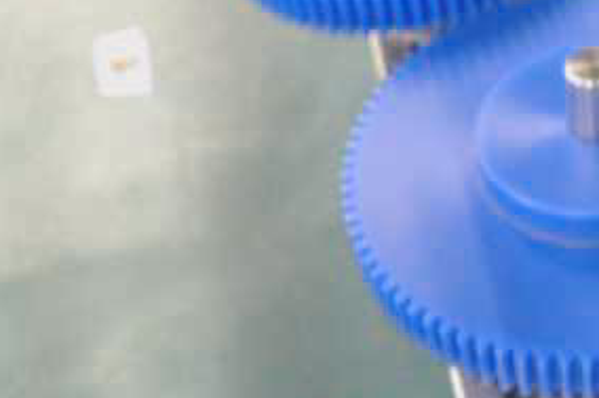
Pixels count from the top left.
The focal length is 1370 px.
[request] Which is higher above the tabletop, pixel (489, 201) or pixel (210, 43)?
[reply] Pixel (489, 201).
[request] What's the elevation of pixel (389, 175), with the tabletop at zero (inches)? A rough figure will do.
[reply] Roughly 2 inches.
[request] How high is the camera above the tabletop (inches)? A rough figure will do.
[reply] Roughly 12 inches.
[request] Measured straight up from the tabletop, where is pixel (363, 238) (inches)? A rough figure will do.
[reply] Roughly 2 inches.
